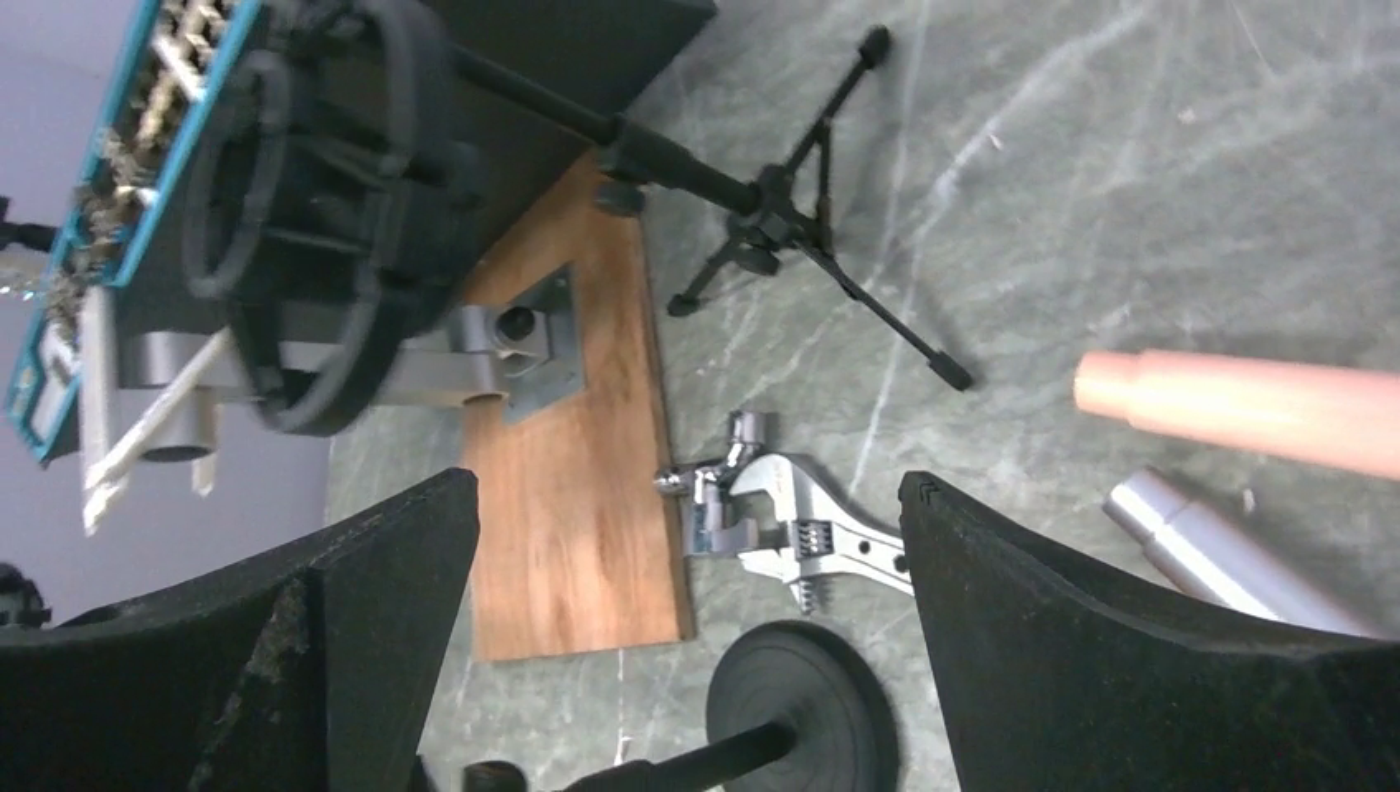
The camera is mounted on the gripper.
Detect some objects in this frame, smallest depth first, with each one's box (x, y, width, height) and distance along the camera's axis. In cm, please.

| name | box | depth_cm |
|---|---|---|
| black ring mount | [182, 0, 297, 436] | 13.2 |
| pink cylindrical object | [1075, 350, 325, 130] | 22.3 |
| silver metal cylinder | [1103, 469, 287, 170] | 24.1 |
| black tripod | [454, 26, 518, 365] | 33.5 |
| silver metal cylinder | [122, 388, 96, 74] | 34.1 |
| black round base stand | [464, 620, 437, 172] | 35.2 |
| silver adjustable wrench | [728, 452, 185, 162] | 36.2 |
| wooden board | [462, 157, 231, 503] | 48.2 |

